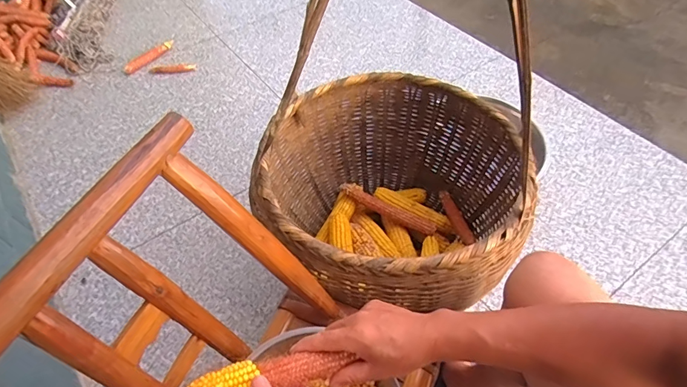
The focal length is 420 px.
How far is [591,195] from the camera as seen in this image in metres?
1.170

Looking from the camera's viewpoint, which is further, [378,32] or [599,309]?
[378,32]

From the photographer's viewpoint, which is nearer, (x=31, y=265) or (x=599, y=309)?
(x=31, y=265)

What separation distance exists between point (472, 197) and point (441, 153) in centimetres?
13.4

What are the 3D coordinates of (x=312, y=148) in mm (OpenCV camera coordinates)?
(-76, -111, 1044)

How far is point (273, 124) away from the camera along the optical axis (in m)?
0.686

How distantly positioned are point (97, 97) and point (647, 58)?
2112 mm

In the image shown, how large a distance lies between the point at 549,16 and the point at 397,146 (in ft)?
4.424

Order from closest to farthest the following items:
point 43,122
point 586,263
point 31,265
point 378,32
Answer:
point 31,265
point 586,263
point 43,122
point 378,32

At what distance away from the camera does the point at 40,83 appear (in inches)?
61.49

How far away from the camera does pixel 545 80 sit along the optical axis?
1.485 m

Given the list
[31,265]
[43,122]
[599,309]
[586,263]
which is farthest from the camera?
[43,122]

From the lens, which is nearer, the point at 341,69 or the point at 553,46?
the point at 341,69

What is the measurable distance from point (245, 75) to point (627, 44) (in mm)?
1589

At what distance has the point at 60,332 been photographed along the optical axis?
1.214 feet

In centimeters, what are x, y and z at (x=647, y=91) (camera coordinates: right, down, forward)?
(111.9, -37.4, 155.2)

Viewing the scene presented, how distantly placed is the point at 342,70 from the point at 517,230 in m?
1.078

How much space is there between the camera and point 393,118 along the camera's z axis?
1053mm

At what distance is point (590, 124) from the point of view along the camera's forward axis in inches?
52.88

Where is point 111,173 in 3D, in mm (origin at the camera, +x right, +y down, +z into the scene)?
(-228, -19, 415)

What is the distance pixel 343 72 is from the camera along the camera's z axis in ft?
5.126

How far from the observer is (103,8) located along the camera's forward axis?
1.776 m

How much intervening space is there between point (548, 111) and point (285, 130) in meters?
0.940
